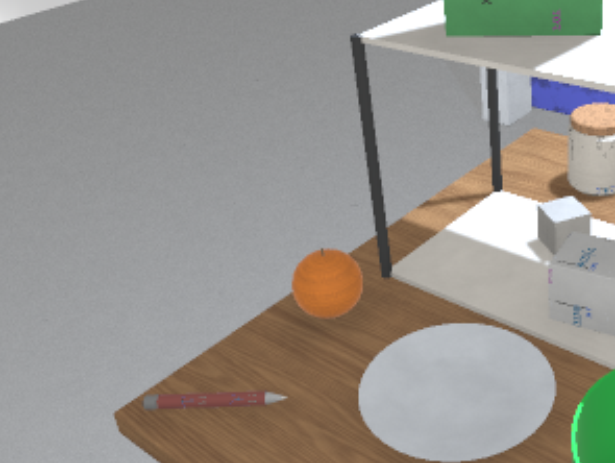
estimated 3D distance, the block at <561, 222> to the marker at <211, 399> - 440 mm
camera-to-spot at pixel <455, 363> distance - 850 mm
depth to the spot at pixel <532, 413> - 760 mm
